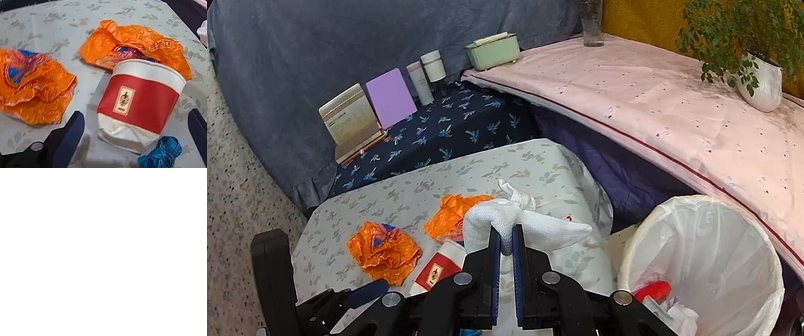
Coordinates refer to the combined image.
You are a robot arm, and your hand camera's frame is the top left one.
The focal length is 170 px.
Quick one: depth of the point at (113, 85) (millimeters)? No need to be exact.
172

is the point at (142, 152) more distant from the lens than the point at (198, 124)
Yes or no?
Yes

What's the distance from my viewpoint to the point at (100, 38) (millimeters)? No need to be exact.
232

